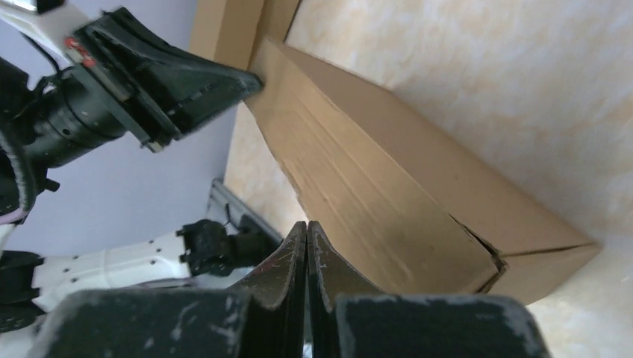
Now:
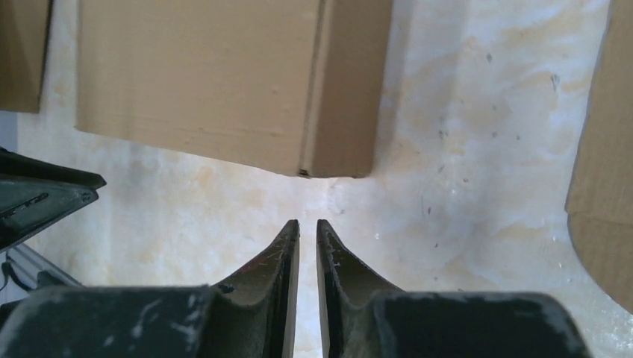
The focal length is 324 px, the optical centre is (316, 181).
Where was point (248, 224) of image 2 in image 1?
hidden
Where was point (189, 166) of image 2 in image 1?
hidden
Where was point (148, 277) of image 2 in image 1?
hidden
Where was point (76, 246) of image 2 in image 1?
[280, 205]
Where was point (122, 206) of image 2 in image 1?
hidden
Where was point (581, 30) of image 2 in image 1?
out of view
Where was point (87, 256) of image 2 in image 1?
[290, 215]
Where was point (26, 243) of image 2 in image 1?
[230, 189]
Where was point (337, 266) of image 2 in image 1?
on the gripper
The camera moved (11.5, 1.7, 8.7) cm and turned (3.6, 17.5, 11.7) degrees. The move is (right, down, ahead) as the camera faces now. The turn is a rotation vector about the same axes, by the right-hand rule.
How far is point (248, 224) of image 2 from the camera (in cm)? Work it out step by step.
Match in image 1: hidden, so can't triangulate
Estimated depth ≈ 25.2 cm
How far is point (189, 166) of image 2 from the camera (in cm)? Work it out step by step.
Match in image 1: hidden, so can't triangulate
Estimated depth ≈ 29.3 cm
